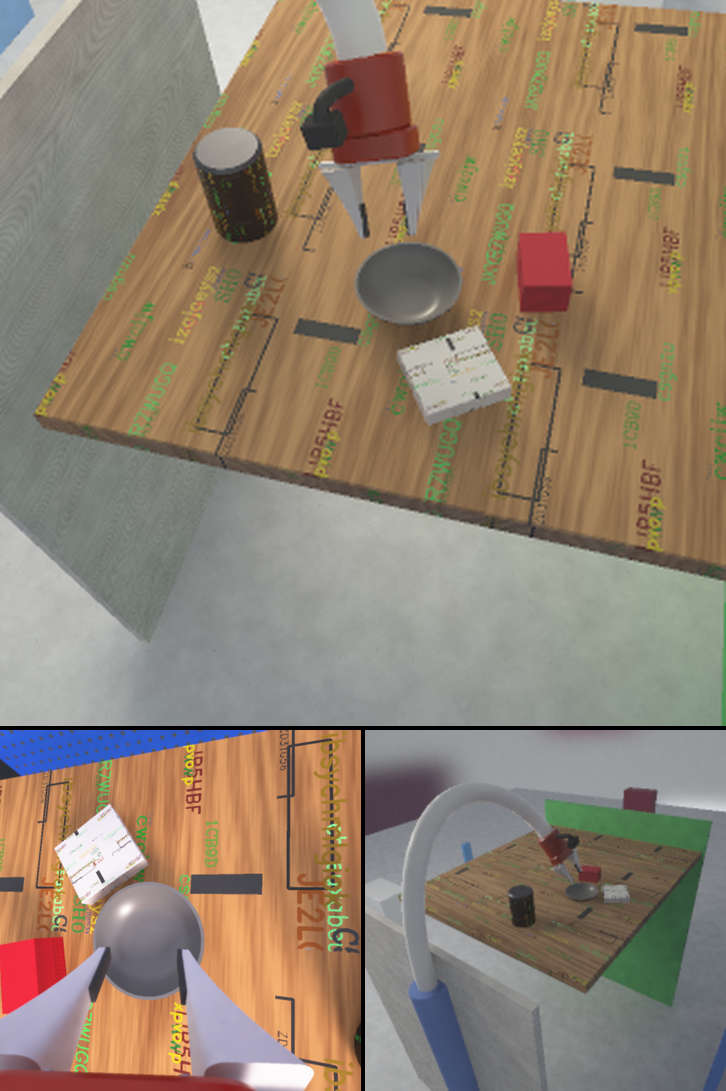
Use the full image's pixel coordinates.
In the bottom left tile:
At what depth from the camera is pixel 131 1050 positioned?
204mm

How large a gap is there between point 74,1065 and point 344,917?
315mm

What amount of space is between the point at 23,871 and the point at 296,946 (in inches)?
13.25

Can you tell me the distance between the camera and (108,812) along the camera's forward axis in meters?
0.211

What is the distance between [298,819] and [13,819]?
360 mm

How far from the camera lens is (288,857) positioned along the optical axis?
20.1 cm

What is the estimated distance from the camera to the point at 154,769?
23.0cm

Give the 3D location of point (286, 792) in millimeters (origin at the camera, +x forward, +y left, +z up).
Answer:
(207, -102, 117)

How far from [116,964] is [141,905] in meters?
0.068

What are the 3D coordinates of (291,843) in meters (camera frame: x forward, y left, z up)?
(0.202, -0.103, 0.064)

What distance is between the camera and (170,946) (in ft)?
0.670

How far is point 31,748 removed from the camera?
524 millimetres

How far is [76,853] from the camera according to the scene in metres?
0.212

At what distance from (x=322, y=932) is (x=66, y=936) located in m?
0.270

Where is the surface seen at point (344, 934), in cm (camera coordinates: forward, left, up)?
(18.9, -14.0, -2.1)

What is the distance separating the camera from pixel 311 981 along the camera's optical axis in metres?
0.189

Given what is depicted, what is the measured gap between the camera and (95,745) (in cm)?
52.5
